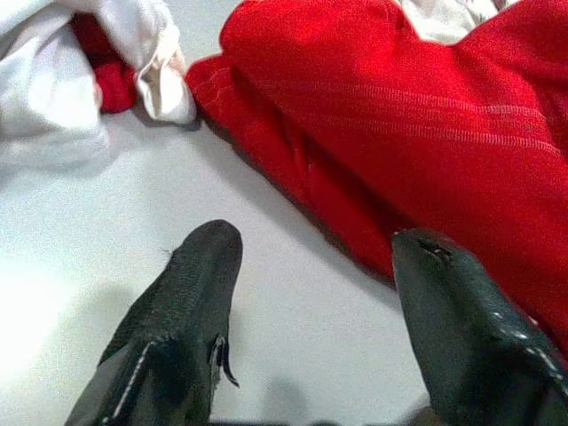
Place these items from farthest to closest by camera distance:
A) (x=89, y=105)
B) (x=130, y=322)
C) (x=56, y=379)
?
(x=89, y=105) > (x=56, y=379) > (x=130, y=322)

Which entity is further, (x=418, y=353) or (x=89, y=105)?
(x=89, y=105)

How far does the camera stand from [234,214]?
0.618 feet

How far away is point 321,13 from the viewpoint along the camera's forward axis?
164mm

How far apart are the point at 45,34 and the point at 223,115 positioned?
84 mm

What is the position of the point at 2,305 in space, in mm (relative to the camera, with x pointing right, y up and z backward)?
(-106, -35, -133)

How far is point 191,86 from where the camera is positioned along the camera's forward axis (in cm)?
20.1

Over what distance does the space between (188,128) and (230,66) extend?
4.6 cm

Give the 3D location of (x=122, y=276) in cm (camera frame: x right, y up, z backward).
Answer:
(-6.8, -2.7, -14.9)

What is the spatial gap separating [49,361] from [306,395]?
94 mm

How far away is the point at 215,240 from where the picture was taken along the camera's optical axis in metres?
0.083

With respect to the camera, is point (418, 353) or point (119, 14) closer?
point (418, 353)

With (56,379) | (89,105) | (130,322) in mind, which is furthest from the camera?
(89,105)

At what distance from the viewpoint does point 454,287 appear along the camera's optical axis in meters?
0.068

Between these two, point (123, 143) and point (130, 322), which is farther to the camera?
point (123, 143)

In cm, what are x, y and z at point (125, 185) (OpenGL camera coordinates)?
(-8.1, 1.3, -18.1)

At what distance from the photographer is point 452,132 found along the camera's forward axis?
0.476ft

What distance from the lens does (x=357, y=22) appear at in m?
0.161

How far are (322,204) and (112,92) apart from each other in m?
0.126

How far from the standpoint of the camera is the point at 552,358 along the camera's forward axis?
55 millimetres

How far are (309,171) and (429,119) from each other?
5.9cm

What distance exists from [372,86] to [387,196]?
1.90 inches

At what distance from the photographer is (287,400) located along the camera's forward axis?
138mm
